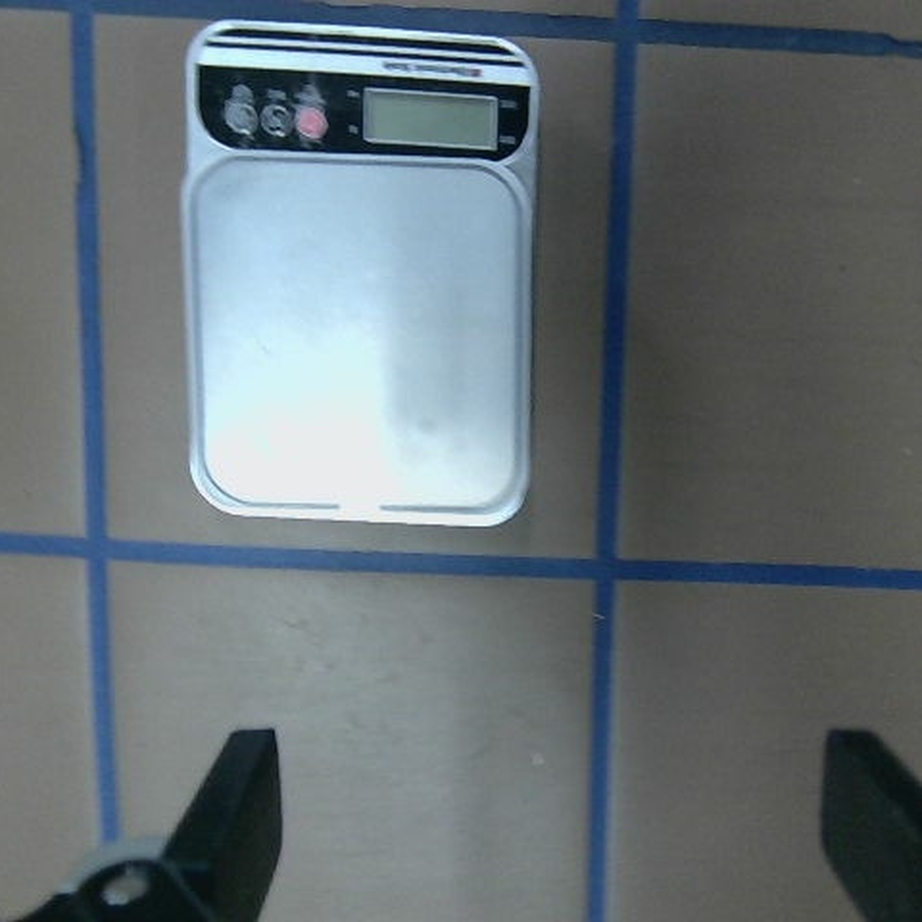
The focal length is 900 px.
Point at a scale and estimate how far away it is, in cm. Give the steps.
Location: (365, 158)
Endpoints: (187, 269), (530, 278)
Apparent span = sqrt((530 - 187)^2 + (278 - 269)^2) = 343 px
Physical span ≈ 14.4 cm
Depth = focal length * physical span / apparent span = 900 * 14.4 / 343 = 37.8 cm
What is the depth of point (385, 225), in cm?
37.4
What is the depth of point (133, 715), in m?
0.441
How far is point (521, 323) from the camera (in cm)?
38.3
